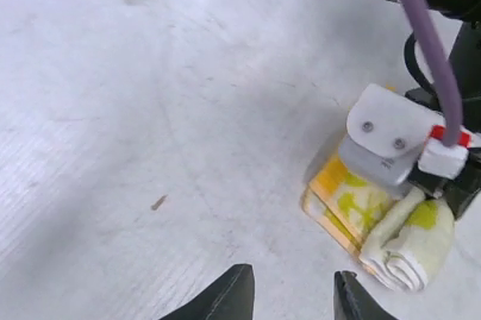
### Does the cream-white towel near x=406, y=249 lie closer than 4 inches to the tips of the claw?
nope

